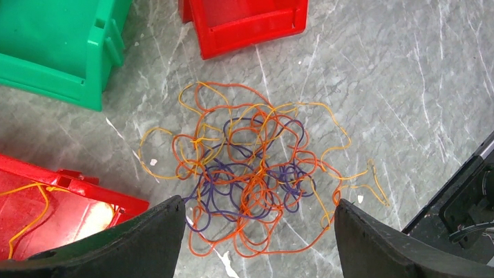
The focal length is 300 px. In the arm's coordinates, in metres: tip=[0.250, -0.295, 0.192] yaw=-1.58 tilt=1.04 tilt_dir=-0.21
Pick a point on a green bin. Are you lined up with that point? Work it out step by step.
Green bin: pixel (52, 45)
Where the gripper would land, going straight down: (213, 202)
Offset right in the picture ≈ -0.156 m
Offset up in the picture ≈ 0.145 m
Picture right, in the arm's axes = (cos(yaw), sin(yaw)) = (cos(-1.58), sin(-1.58)) = (-0.009, -1.000)
Picture up, in the arm's axes = (-sin(yaw), cos(yaw)) = (1.000, -0.009)
Move = offset right × picture right + offset up × picture up = -0.156 × (-0.009, -1.000) + 0.145 × (1.000, -0.009) = (0.146, 0.155) m
Goal = tip + move = (0.250, -0.295) + (0.146, 0.155) = (0.396, -0.140) m
Distance to move = √(0.146² + 0.155²) = 0.213 m
Lined up (within 0.02 m)? 0.213 ≥ 0.02, so no
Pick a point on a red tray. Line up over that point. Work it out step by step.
Red tray: pixel (235, 23)
Where the gripper would land, going straight down: (213, 202)
Offset right in the picture ≈ 0.007 m
Offset up in the picture ≈ 0.172 m
Picture right, in the arm's axes = (cos(yaw), sin(yaw)) = (cos(-1.58), sin(-1.58)) = (-0.009, -1.000)
Picture up, in the arm's axes = (-sin(yaw), cos(yaw)) = (1.000, -0.009)
Move = offset right × picture right + offset up × picture up = 0.007 × (-0.009, -1.000) + 0.172 × (1.000, -0.009) = (0.172, -0.009) m
Goal = tip + move = (0.250, -0.295) + (0.172, -0.009) = (0.422, -0.304) m
Distance to move = √(0.172² + (-0.009)²) = 0.172 m
Already lined up (within 0.02 m)? 0.172 ≥ 0.02, so no
